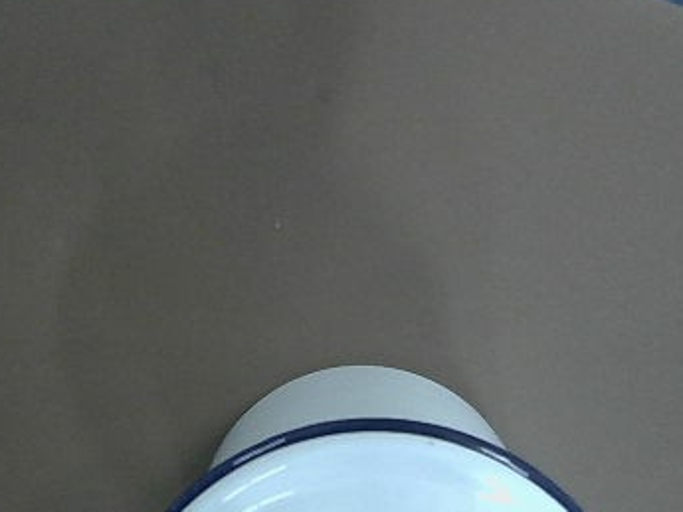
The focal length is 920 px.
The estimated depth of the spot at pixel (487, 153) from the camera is 0.275 metres.
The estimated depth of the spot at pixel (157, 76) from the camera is 0.273 metres.
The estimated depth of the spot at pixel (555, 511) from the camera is 0.183 metres.
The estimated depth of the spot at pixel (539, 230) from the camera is 0.277 metres.
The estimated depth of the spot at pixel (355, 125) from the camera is 0.275 metres.
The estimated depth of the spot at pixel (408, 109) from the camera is 0.274 metres.
